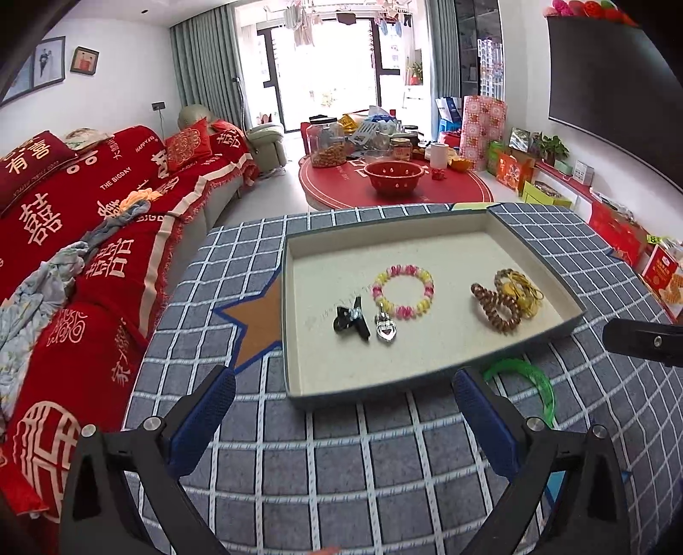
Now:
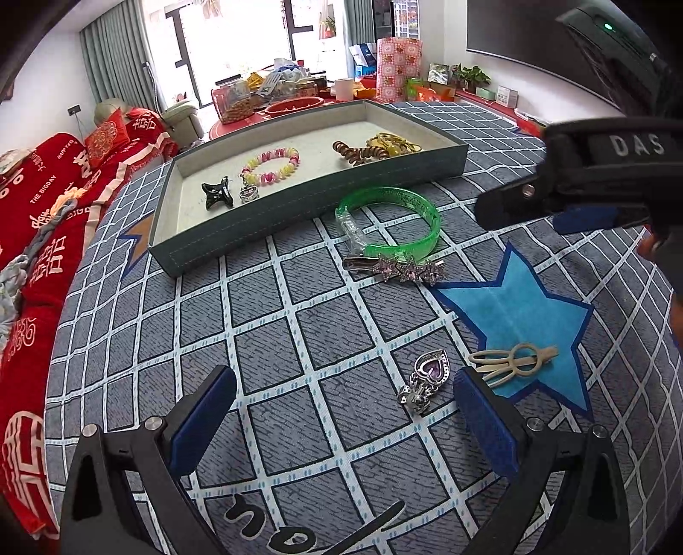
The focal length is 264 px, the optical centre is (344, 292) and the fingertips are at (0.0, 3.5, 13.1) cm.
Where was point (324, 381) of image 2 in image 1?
[447, 539]
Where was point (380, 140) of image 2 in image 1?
[512, 283]
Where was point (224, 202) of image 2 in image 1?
[357, 330]
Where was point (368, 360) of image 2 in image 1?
[479, 524]
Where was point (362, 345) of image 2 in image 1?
[478, 514]
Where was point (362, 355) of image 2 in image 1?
[476, 521]
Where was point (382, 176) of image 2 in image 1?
[518, 346]
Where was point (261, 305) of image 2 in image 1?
[404, 473]
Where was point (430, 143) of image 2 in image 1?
[552, 294]
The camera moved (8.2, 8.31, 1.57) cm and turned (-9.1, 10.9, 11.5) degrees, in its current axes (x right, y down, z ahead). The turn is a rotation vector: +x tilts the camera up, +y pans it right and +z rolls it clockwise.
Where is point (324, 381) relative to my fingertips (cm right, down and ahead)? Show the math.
Same point in image 1: (447, 539)
Lens distortion: too large to triangulate
Depth by eye ≈ 12.4 cm
Right of the camera ≈ -1.0 cm
Down from the camera ≈ 4.4 cm
From the fingertips = (right, down, depth) - fingertips = (-1.0, 4.4, 12.4) - (0.0, 3.5, 13.1) = (-1.0, 0.9, -0.7) cm
Between the fingers? yes
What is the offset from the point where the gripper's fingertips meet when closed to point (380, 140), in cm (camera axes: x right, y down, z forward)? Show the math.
Same point in image 1: (512, 283)
Lens distortion: too large to triangulate
Depth by eye ≈ 24.3 cm
Right of the camera ≈ 3.8 cm
Down from the camera ≈ -16.0 cm
From the fingertips = (right, down, depth) - fingertips = (3.8, -16.0, 24.3) - (0.0, 3.5, 13.1) = (3.8, -19.5, 11.2) cm
Between the fingers? no
